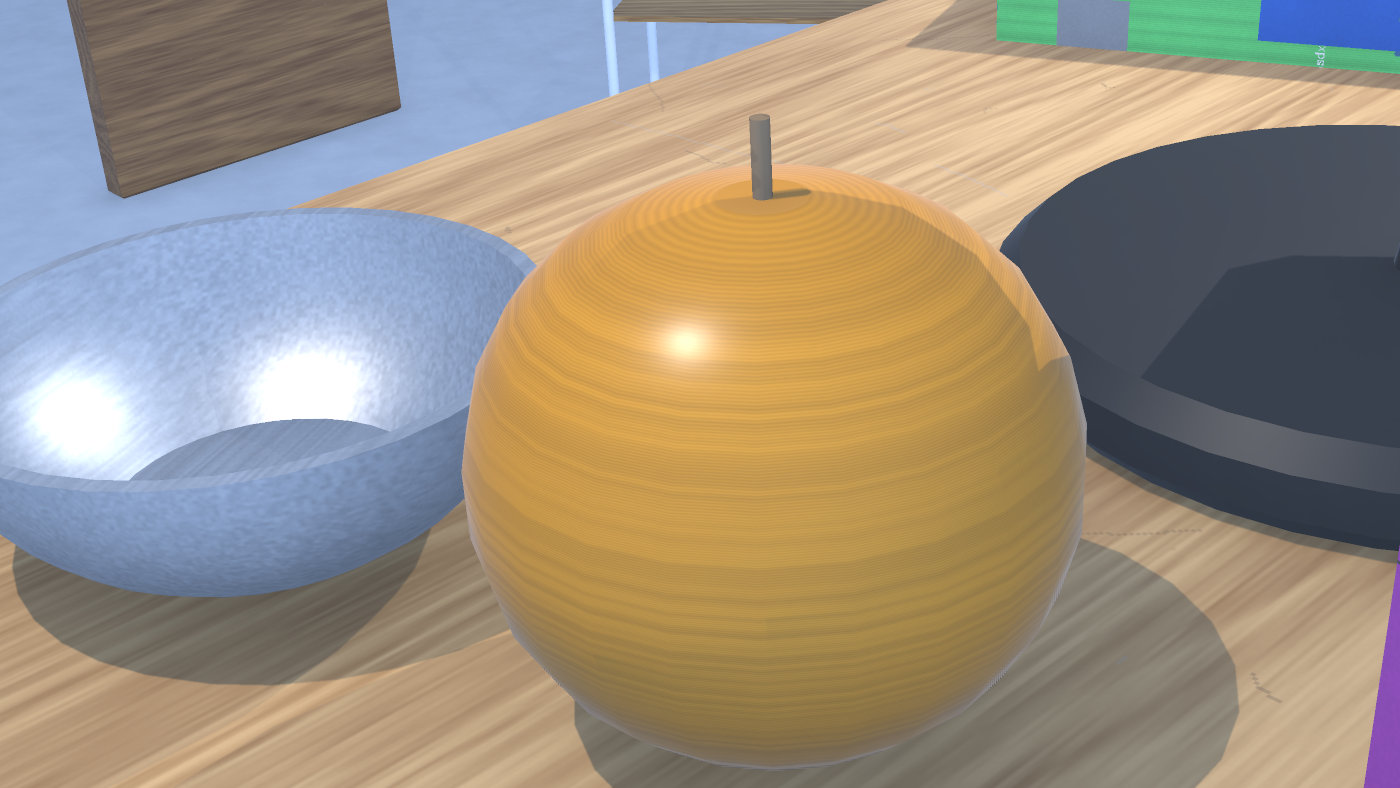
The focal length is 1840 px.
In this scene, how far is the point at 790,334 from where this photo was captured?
20.6 centimetres

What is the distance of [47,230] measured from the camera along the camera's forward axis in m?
2.07

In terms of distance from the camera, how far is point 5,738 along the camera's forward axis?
26.0 centimetres

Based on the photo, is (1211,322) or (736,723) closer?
(736,723)

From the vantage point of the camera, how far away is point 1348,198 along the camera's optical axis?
0.36 metres

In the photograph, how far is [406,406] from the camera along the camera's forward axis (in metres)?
0.33

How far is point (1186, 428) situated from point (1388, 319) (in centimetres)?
4.9

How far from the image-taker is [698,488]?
204 millimetres

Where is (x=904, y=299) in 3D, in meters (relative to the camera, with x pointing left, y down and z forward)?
(-0.023, -0.011, 0.211)

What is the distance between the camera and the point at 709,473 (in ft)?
0.67

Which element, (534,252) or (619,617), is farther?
(534,252)

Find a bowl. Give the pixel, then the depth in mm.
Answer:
(244, 392), 333 mm

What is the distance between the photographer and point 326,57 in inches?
89.53

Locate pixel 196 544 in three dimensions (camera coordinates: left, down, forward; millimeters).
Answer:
(70, 21, 256)

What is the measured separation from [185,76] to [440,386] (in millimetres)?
1943

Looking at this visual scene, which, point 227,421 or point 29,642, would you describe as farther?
point 227,421

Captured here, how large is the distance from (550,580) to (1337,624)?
4.80 inches

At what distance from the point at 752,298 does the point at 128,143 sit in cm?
204.8
